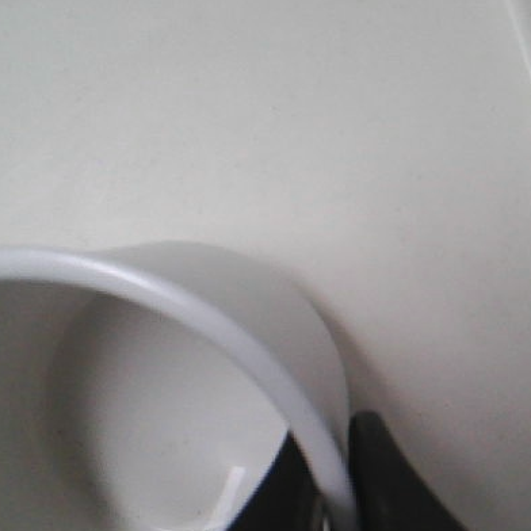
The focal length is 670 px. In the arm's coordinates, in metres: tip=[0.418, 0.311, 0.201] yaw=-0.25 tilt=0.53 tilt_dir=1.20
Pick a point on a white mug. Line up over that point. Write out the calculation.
White mug: pixel (100, 402)
Going straight down, the gripper lands at: (328, 441)
Error right in the picture ≈ -0.059 m
Error up in the picture ≈ 0.013 m
Picture right, in the arm's axes = (cos(yaw), sin(yaw)) = (cos(-0.25), sin(-0.25)) = (0.969, -0.247)
Picture up, in the arm's axes = (-sin(yaw), cos(yaw)) = (0.247, 0.969)
Move = error right · picture right + error up · picture up = -0.059 · (0.969, -0.247) + 0.013 · (0.247, 0.969) = (-0.054, 0.027) m
Goal = tip + move = (0.418, 0.311) + (-0.054, 0.027) = (0.364, 0.338) m
Distance to move = √((-0.054)² + 0.027²) = 0.060 m
Lined up before moving (within 0.02 m)? 0.060 ≥ 0.02, so no
